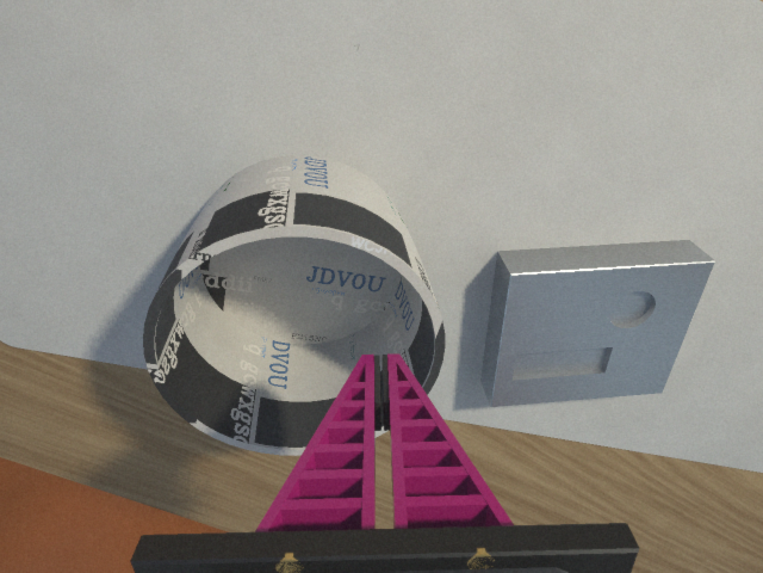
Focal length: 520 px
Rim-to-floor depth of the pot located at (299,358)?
0.064 m
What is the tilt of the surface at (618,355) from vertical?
89°
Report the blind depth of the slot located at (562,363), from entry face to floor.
0.004 m
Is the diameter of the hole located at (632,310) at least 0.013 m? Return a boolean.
True
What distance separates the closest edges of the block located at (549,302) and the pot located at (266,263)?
0.043 m
